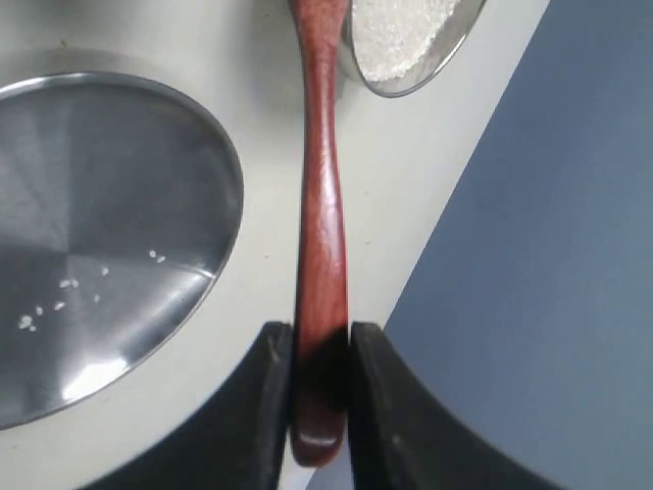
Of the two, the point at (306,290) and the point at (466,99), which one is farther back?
point at (466,99)
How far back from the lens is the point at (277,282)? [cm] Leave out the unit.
43.6
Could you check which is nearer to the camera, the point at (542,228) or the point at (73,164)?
point at (73,164)
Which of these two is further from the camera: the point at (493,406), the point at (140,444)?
point at (493,406)
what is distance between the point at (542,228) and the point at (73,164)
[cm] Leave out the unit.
56.6
